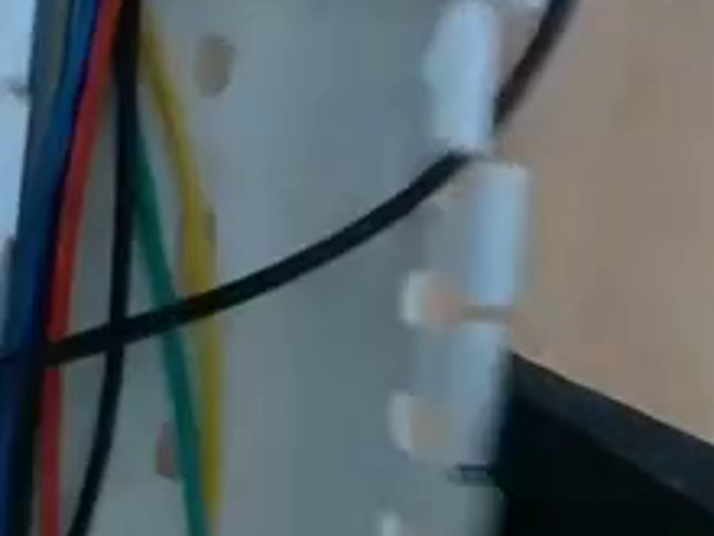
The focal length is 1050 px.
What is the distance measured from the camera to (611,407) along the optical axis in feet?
0.312

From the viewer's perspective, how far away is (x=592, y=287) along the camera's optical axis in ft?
0.593

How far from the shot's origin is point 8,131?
0.101 metres

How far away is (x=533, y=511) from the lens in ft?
0.319

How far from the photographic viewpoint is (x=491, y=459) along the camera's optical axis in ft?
0.335

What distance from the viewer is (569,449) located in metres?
0.091

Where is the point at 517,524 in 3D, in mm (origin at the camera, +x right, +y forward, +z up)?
(13, 100, -23)

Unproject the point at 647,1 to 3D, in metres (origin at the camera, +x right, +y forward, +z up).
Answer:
(0.045, 0.183, 0.043)

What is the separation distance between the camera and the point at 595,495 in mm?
88

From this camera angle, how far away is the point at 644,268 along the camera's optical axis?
0.183 metres

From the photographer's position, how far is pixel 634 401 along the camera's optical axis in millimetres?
182

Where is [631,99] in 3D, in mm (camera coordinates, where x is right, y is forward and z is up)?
(43, 183, 27)
